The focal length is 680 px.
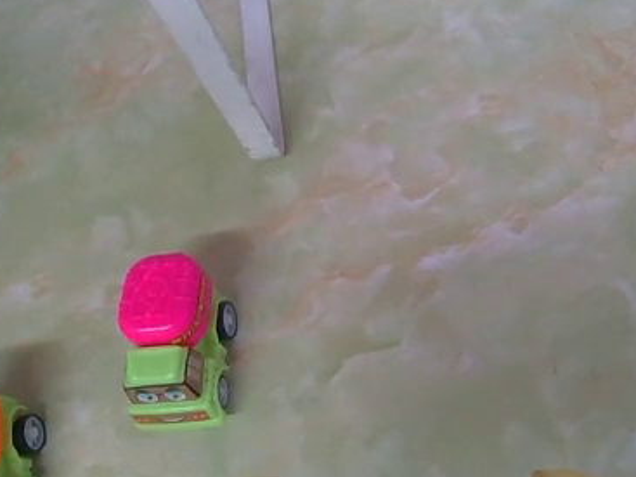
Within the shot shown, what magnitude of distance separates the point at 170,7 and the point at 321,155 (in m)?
0.089

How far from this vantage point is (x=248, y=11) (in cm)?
29.0

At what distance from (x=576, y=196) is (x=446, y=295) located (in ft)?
0.191

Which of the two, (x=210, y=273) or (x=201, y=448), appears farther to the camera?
(x=210, y=273)

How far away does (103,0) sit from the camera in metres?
0.314

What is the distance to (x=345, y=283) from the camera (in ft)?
0.771

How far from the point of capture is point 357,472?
20.9 centimetres

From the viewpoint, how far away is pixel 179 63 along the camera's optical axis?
0.290m

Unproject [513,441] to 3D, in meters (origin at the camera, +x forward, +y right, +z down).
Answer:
(0.202, 0.060, 0.063)

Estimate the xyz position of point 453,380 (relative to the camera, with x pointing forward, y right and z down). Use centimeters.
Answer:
(21.4, 4.4, 4.6)

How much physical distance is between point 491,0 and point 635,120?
7.8 cm

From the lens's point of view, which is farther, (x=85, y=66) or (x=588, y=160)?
(x=85, y=66)

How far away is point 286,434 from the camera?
0.219 meters

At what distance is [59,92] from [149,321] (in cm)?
13.7

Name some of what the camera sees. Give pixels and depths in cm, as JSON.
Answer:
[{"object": "pink-topped car", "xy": [174, 337], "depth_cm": 20.7}, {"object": "tabletop", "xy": [616, 85], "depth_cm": 24.2}]

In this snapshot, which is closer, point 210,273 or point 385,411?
point 385,411

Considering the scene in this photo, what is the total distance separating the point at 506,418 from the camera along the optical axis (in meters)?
0.205

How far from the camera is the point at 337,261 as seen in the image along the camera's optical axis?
0.239m
